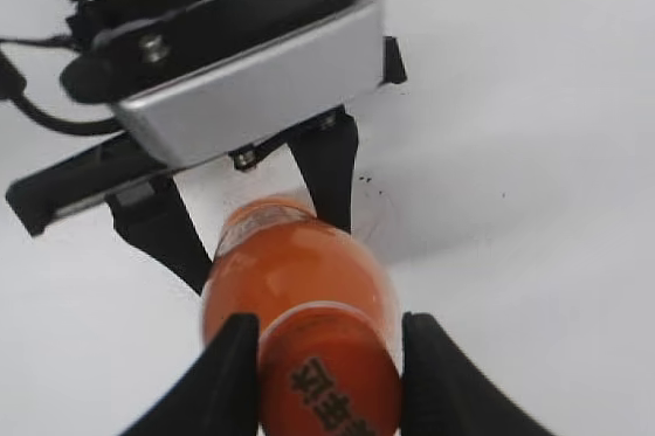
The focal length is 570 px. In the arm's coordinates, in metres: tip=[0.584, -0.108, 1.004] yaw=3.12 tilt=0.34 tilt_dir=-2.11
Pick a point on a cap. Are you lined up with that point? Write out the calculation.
Cap: at (333, 396)
Where the gripper would land: (332, 362)
Offset right in the image ≈ -0.002 m
Offset up in the image ≈ -0.001 m
Image right, in the arm's axes = (cos(yaw), sin(yaw)) = (cos(3.12), sin(3.12)) = (-1.000, 0.022)
Image up, in the arm's axes = (-sin(yaw), cos(yaw)) = (-0.022, -1.000)
Move = offset right · image right + offset up · image up = -0.002 · (-1.000, 0.022) + (-0.001) · (-0.022, -1.000) = (0.002, 0.001) m
New position = tip + move = (0.584, -0.108) + (0.002, 0.001) = (0.586, -0.107) m
Length of the move = √(0.002² + 0.001²) = 0.002 m
Lined up (within 0.02 m)? 0.002 < 0.02, so yes
